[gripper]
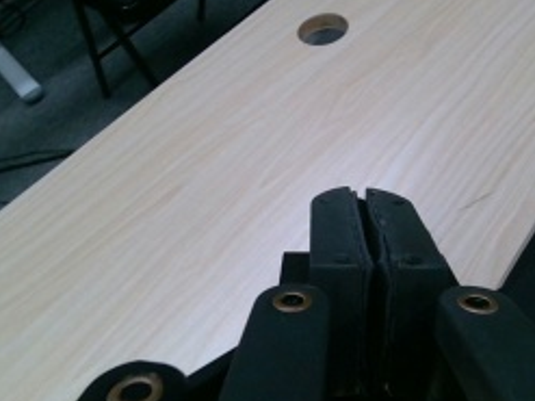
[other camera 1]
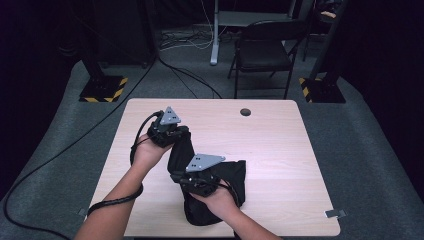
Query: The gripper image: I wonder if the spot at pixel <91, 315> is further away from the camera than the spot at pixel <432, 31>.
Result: no
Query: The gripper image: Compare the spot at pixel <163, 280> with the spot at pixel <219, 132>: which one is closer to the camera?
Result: spot at pixel <163, 280>
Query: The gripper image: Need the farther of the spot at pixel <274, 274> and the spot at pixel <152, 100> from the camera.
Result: spot at pixel <152, 100>
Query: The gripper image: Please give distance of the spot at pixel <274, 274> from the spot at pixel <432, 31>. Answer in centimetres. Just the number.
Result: 26.7
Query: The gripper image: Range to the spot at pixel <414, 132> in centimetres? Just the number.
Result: 35.3
